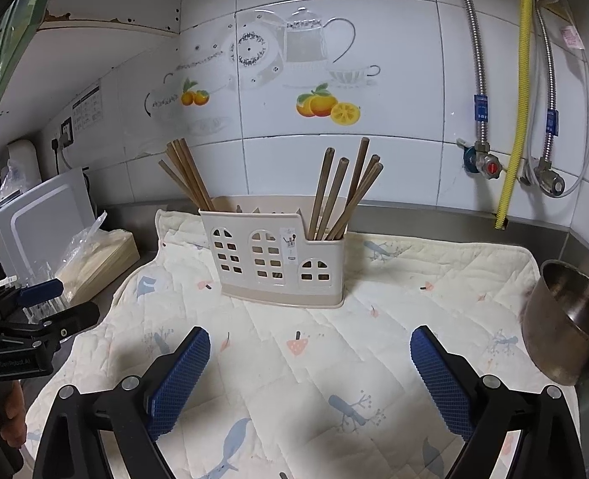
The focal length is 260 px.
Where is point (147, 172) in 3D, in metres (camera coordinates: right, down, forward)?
(-0.332, -0.156, 0.508)

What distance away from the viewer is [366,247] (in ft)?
1.337

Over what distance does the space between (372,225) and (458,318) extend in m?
0.197

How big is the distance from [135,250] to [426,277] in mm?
608

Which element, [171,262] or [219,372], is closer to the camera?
[219,372]

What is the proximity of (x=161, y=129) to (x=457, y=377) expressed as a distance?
22.77 inches

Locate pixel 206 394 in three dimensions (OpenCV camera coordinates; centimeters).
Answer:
(-9.8, 16.7, 23.4)

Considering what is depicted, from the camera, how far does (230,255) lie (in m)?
0.353

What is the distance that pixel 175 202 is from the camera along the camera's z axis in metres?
0.495

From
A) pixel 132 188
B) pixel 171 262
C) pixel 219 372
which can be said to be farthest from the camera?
pixel 132 188

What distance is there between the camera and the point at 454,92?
29.2 cm

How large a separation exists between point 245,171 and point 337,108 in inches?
7.59

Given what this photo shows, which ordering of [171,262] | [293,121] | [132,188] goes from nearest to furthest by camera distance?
[293,121], [171,262], [132,188]

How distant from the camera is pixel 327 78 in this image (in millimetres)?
342

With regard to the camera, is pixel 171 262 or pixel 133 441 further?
pixel 171 262

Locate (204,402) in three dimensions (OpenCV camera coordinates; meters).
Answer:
(-0.099, 0.171, 0.225)

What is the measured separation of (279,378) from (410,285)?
24.8cm

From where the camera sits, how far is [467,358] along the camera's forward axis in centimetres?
23.7

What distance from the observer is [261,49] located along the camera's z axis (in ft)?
1.118

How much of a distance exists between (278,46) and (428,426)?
1.759 feet

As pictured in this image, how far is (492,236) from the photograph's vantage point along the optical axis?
0.345m

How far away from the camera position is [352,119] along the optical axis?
0.362 meters

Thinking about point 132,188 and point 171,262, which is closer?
point 171,262
